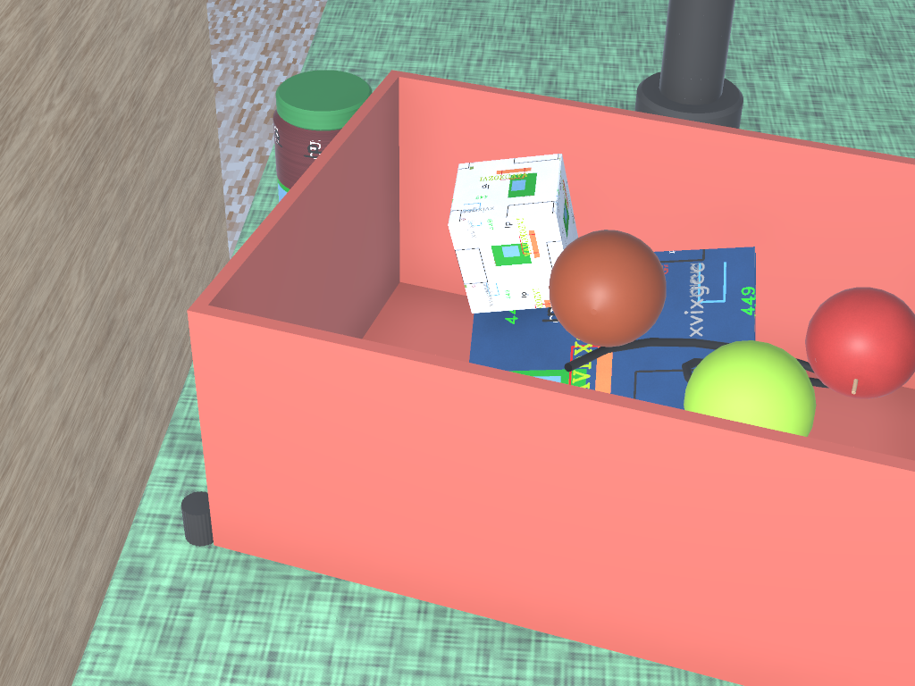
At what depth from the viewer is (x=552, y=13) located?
4.825 feet

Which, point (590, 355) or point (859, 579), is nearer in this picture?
point (859, 579)

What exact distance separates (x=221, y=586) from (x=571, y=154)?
36.5 cm

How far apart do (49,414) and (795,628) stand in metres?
1.17

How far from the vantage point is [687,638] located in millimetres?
769

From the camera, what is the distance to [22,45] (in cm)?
155.0

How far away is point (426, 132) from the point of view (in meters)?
0.99

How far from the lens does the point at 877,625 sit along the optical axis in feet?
2.37

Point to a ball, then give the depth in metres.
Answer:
(607, 288), 0.790 metres

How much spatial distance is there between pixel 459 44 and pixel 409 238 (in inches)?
16.66

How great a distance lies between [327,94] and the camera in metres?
1.01

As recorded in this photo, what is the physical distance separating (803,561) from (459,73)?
2.486 feet

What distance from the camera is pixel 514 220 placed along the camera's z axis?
0.88 meters

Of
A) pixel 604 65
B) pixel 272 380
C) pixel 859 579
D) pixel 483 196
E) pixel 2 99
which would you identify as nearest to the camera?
pixel 859 579

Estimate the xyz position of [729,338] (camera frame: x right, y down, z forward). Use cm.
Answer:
(16.8, -0.2, 89.5)

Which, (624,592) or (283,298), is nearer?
(624,592)

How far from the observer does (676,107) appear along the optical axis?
1235 mm

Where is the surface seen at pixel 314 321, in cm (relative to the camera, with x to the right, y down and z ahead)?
(-9.0, -1.4, 91.6)
